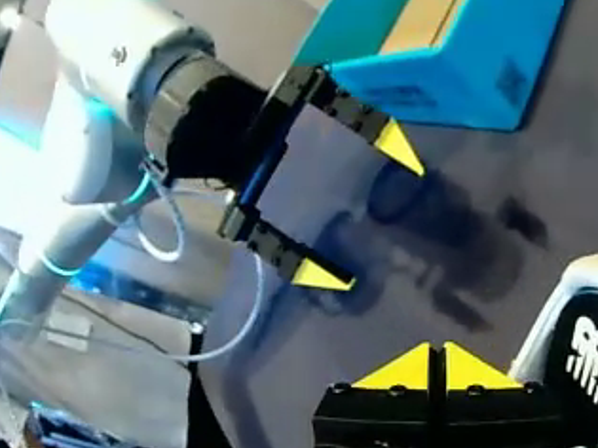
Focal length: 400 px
<question>What's the range from the camera to the point at (380, 171)?
1) 0.148 m 2) 0.077 m 3) 0.546 m 4) 0.285 m</question>
<answer>3</answer>
<question>From the camera, how far is the point at (194, 109)?
1) 0.132 m 2) 0.205 m 3) 0.085 m</question>
<answer>2</answer>
<question>Checking: how far is the point at (401, 109) from my camera right now?
1) 0.491 m 2) 0.333 m 3) 0.723 m</question>
<answer>1</answer>
<question>Camera-to-point at (130, 185) range?
1) 0.378 m 2) 0.238 m</question>
<answer>1</answer>
<question>More than 0.5 m between the camera and the point at (223, 399)?
1) No 2) Yes</question>
<answer>2</answer>
<question>The point at (198, 247) vs the point at (270, 240): is the first one farther from the camera?
1) No 2) Yes</question>
<answer>2</answer>
